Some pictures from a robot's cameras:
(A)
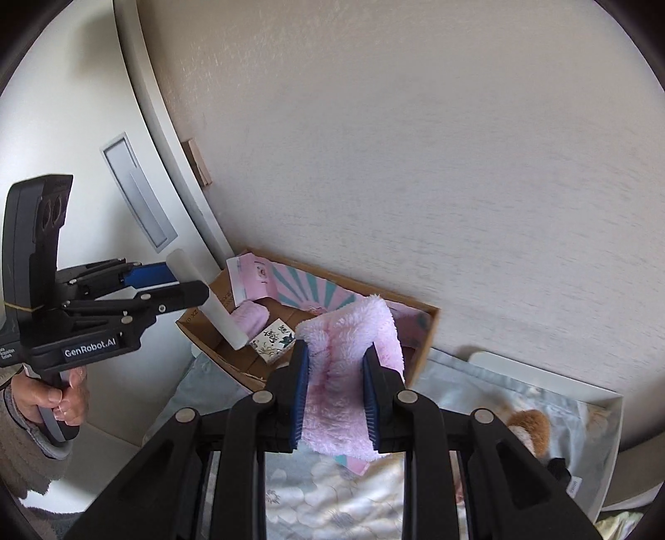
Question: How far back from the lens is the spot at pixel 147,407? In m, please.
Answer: Depth: 0.344 m.

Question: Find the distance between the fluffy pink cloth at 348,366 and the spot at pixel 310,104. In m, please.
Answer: Close to 0.208 m.

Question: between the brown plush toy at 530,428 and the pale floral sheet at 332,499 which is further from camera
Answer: That's the pale floral sheet.

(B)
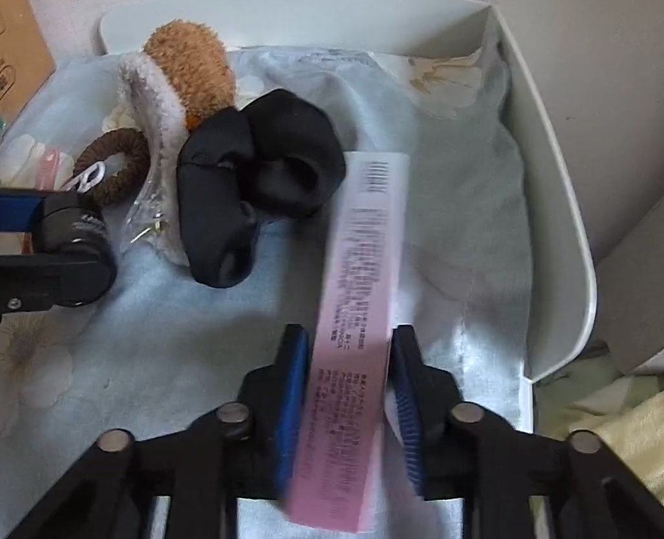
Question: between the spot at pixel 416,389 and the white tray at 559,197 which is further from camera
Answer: the white tray at 559,197

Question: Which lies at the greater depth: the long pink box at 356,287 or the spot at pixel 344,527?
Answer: The long pink box at 356,287.

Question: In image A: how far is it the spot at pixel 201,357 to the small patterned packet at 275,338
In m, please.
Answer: My estimate is 0.154 m.

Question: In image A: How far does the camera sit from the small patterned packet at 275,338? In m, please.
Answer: The camera is 0.344 m from the small patterned packet at 275,338.

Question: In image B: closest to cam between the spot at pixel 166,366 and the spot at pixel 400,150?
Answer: The spot at pixel 166,366, it seems.

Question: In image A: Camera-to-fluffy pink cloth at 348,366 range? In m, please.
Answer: Approximately 0.114 m.

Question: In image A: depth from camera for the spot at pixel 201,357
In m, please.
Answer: 0.374 m.

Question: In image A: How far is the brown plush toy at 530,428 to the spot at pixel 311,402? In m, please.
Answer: Roughly 0.234 m.

